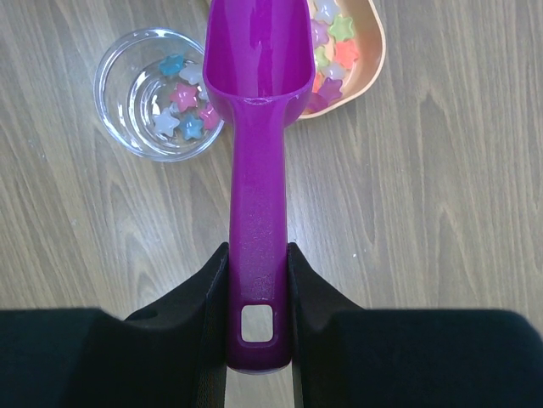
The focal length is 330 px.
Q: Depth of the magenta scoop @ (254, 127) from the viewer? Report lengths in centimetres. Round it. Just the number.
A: 15
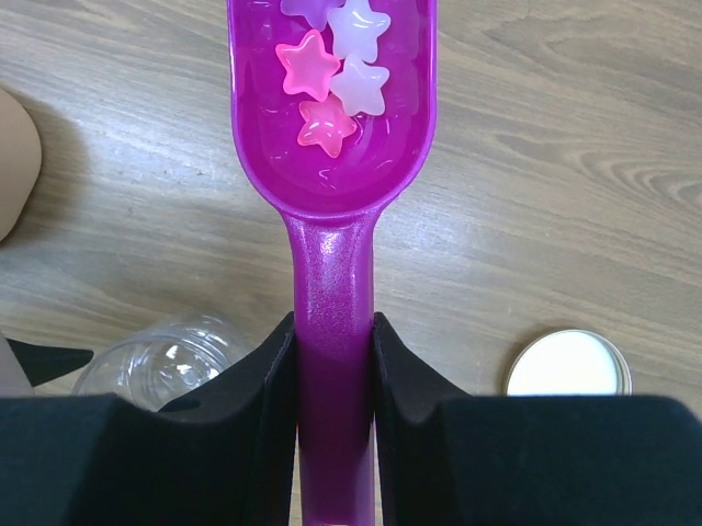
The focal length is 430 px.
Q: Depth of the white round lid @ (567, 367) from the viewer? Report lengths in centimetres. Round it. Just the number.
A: 28
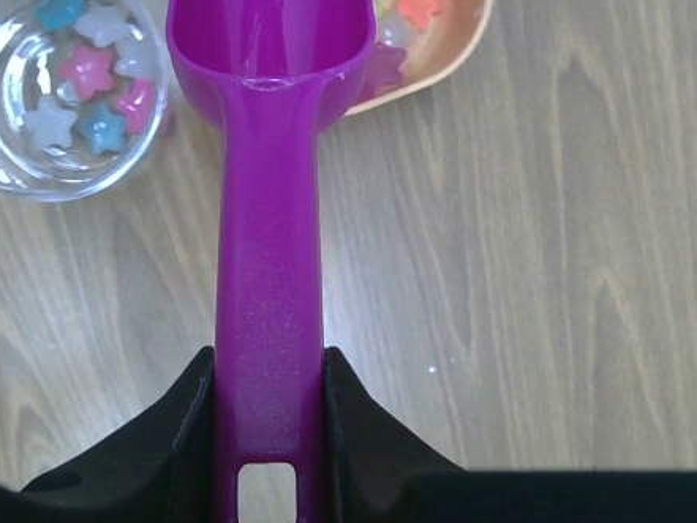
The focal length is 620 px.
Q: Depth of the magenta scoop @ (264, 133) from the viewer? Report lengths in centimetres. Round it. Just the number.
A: 15
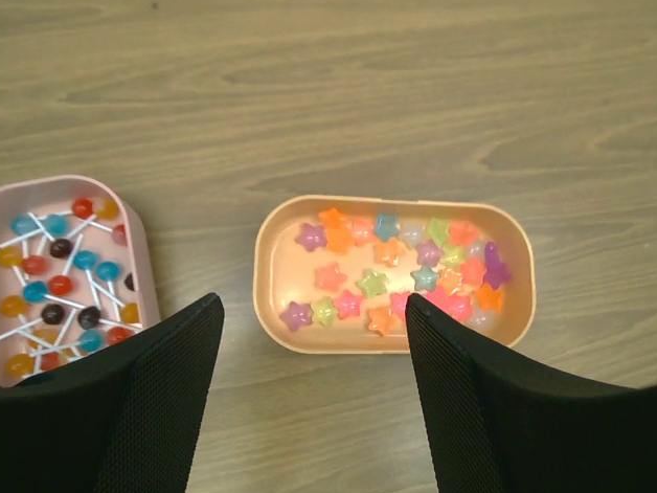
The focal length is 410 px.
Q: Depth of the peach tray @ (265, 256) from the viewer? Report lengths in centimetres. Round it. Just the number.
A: 30
